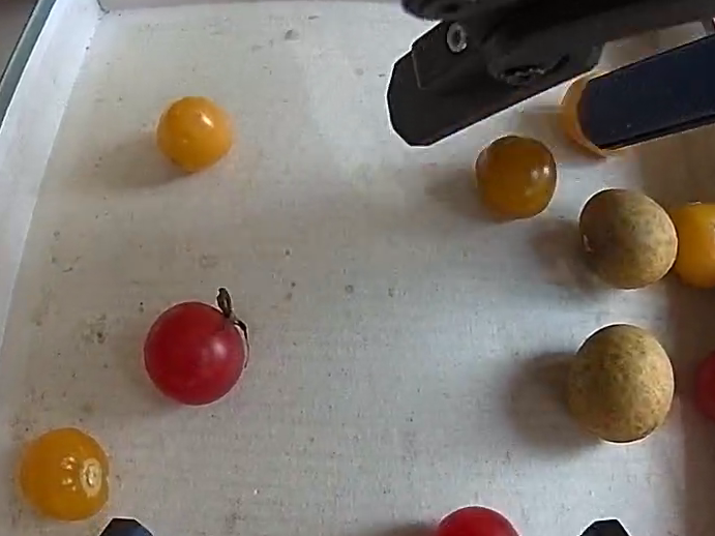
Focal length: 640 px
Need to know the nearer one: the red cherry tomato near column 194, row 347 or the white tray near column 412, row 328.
the red cherry tomato
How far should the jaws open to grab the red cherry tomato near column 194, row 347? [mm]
24mm
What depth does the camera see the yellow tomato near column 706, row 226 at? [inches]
5.9in
